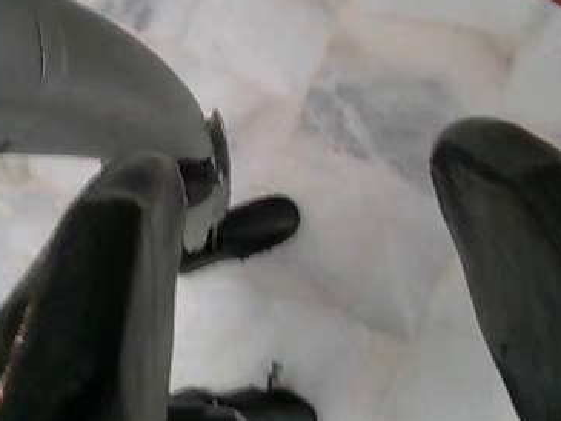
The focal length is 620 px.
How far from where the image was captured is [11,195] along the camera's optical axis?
0.881m

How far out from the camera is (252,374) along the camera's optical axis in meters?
0.765

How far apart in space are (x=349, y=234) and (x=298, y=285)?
0.295ft

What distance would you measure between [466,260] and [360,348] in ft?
2.230

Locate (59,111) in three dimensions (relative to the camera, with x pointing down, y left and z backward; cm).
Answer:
(-4.4, 9.9, -27.3)

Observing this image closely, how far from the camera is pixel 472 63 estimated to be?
2.749 ft

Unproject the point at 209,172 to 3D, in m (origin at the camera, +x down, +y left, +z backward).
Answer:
(-0.027, 0.051, -0.444)

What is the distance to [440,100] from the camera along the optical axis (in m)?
0.828

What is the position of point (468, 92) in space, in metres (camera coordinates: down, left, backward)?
(-0.155, -0.247, -0.825)

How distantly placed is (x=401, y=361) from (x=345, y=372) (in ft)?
0.220

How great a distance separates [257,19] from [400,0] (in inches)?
8.21

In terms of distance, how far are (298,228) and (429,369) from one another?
228mm

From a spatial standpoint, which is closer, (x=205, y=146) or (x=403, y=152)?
(x=205, y=146)

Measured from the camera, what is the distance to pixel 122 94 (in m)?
0.301

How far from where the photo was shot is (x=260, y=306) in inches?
30.96

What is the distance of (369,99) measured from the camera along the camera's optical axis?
843 millimetres

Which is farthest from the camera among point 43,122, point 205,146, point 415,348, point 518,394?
point 415,348

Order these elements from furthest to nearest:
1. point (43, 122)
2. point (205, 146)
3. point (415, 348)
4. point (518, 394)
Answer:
point (415, 348) → point (205, 146) → point (43, 122) → point (518, 394)

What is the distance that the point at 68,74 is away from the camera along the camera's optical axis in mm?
268

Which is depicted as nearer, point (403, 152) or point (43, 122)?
point (43, 122)

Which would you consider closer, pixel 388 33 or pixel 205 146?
pixel 205 146

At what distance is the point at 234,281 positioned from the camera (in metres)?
0.803

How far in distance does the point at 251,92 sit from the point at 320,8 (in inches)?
6.47
